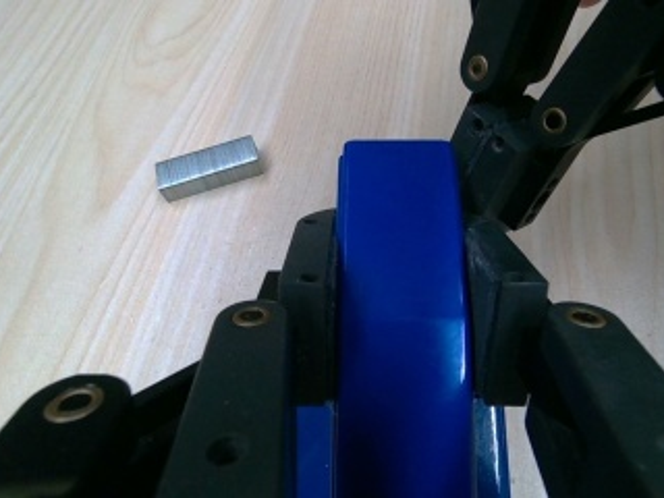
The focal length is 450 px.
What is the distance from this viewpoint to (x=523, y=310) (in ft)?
0.200

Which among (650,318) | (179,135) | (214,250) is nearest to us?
(650,318)

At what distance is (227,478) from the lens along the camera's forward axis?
41 millimetres

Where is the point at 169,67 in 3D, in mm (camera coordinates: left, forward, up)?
(71, 201, 79)

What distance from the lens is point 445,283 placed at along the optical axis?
7.0 centimetres

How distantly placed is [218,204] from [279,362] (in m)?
0.116

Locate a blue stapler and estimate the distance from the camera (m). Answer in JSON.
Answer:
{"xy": [401, 312], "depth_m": 0.069}

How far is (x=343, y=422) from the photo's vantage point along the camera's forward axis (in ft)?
0.213

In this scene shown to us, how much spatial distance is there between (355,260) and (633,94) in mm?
56

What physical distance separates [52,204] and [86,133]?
3.4 cm

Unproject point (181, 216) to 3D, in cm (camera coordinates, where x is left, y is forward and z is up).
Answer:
(5.2, 16.2, 1.1)

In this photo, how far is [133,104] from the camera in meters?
0.193

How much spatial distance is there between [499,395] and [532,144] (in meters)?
0.050

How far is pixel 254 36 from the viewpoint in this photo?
20.4 centimetres

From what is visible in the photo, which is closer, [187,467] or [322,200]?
[187,467]

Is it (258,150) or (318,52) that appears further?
(318,52)

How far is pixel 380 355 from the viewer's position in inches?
2.63

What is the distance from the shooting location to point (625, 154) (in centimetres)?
15.0
